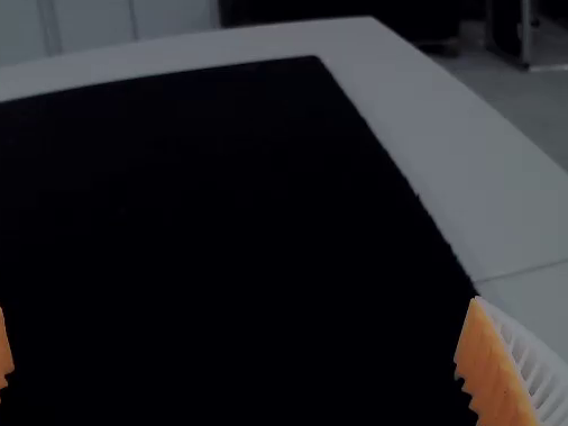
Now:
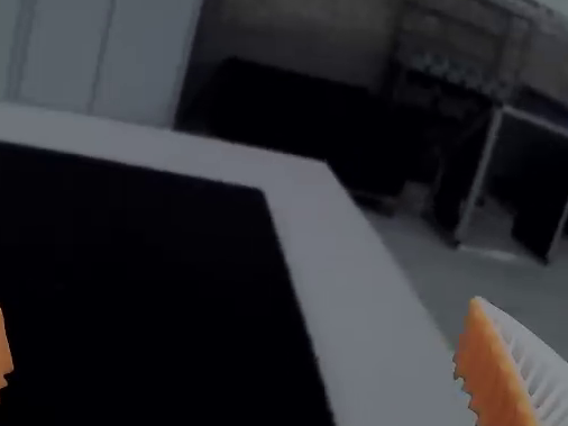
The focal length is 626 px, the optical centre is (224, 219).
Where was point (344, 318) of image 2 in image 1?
[432, 157]
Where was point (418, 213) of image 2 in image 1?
[481, 47]
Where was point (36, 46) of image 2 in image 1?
[63, 0]
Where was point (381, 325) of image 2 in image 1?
[470, 155]
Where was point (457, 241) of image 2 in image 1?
[526, 64]
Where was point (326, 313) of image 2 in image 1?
[412, 156]
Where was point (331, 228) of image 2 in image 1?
[396, 75]
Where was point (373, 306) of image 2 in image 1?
[457, 139]
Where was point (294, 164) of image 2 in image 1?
[343, 26]
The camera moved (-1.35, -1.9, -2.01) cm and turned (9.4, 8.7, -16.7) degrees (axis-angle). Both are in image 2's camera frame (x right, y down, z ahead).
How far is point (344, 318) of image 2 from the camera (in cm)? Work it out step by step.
In image 1: (432, 157)
Lens distortion: too large to triangulate
Estimated depth: about 66.4 cm
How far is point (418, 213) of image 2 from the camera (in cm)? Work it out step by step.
In image 1: (481, 47)
Lens distortion: too large to triangulate
Estimated depth: about 402.0 cm
